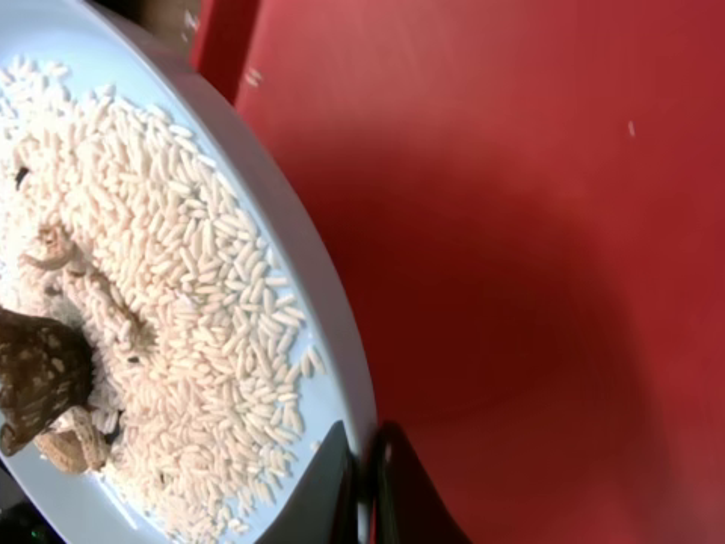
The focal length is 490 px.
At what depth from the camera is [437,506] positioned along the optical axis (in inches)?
2.41

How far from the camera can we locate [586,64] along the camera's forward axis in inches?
5.82

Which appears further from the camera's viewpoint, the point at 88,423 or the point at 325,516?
the point at 88,423

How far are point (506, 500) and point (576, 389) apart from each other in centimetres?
5.4

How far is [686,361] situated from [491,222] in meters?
0.07

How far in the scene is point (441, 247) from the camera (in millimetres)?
179

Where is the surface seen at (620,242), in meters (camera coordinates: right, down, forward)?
(0.081, -0.009, 0.152)

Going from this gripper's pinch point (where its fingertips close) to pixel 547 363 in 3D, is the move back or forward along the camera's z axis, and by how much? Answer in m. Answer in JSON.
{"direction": "forward", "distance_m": 0.074}

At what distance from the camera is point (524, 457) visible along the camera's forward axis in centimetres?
17.8

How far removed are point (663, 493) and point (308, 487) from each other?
0.15 m

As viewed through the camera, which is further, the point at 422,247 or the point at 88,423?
the point at 422,247

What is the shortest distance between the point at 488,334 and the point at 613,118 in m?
0.08

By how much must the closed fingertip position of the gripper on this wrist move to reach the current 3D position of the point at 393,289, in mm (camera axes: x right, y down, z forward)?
(11, -27, 95)

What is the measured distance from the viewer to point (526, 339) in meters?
0.17

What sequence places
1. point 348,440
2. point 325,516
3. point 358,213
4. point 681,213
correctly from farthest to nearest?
point 358,213 → point 681,213 → point 348,440 → point 325,516

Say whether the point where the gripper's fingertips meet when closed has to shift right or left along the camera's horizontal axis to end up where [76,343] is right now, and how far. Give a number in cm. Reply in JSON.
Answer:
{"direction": "left", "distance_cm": 8.5}

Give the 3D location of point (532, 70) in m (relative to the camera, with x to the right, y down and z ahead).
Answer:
(0.054, -0.064, 0.155)

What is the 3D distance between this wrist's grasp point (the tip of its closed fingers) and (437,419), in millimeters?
104

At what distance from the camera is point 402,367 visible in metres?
0.20

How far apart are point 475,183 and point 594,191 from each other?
1.51 inches

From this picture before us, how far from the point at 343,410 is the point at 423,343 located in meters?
0.11

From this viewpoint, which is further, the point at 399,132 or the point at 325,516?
the point at 399,132

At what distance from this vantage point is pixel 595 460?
0.17 metres

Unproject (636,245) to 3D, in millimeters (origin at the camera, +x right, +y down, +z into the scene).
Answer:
(85, -8, 150)

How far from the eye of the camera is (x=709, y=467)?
152 mm

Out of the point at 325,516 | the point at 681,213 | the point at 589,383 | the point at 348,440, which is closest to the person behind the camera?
the point at 325,516

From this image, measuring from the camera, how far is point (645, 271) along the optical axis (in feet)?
0.49
